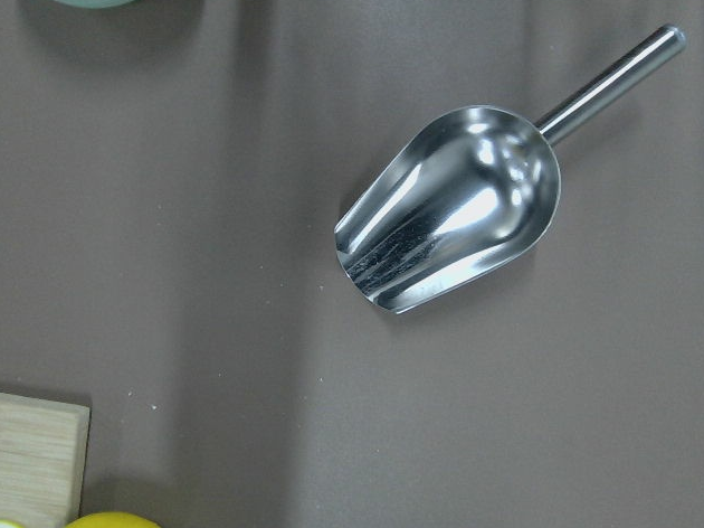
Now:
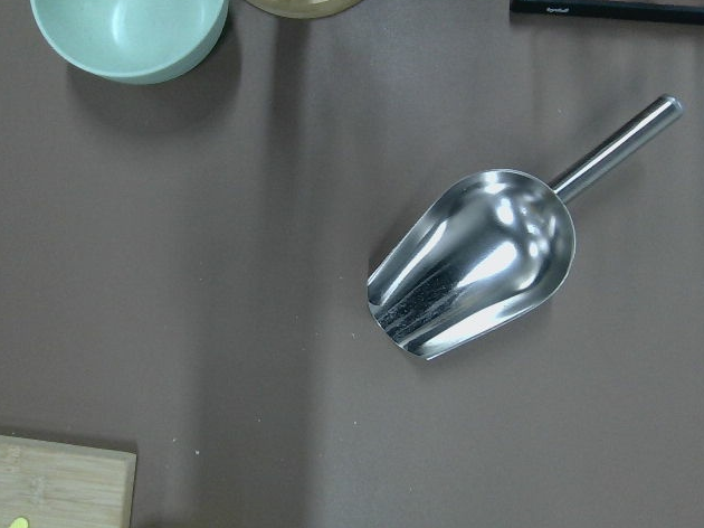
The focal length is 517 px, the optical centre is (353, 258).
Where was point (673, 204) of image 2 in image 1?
[672, 152]
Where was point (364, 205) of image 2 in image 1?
[336, 147]
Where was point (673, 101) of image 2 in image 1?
[675, 31]
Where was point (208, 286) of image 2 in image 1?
[166, 232]
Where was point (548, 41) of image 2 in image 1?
out of view
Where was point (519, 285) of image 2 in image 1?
[499, 235]
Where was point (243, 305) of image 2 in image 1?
[203, 253]
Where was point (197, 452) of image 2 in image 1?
[154, 407]
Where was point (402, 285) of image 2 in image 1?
[373, 234]
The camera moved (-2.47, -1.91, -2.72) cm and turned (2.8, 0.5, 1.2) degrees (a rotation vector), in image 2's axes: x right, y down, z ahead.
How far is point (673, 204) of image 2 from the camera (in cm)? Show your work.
Match in image 1: (672, 152)
Lens distortion: small
Without the rotation = (672, 152) rotated by (-2.8, -0.5, -1.2) degrees = (661, 172)
Shift in y = 172 - 204 = -32 px
Pixels from centre = 172 - 258 = -86 px
Depth = (focal length × move down - pixels from centre × move ahead) / shift = (517 × (-1.91) - (-86) × (-2.72)) / (-32) = (-987.47 - 233.92) / (-32) = -1221.39 / (-32) = 38.2 cm
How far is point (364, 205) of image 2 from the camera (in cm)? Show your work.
Match in image 1: (336, 147)
Lens distortion: small
Without the rotation = (336, 147) rotated by (-2.8, -0.5, -1.2) degrees = (330, 174)
Shift in x = 330 - 364 = -34 px
Pixels from centre = 330 - 353 = -23 px
Depth = (focal length × move right - pixels from centre × move ahead) / shift = (517 × (-2.47) - (-23) × (-2.72)) / (-34) = (-1276.99 - 62.56) / (-34) = -1339.55 / (-34) = 39.4 cm
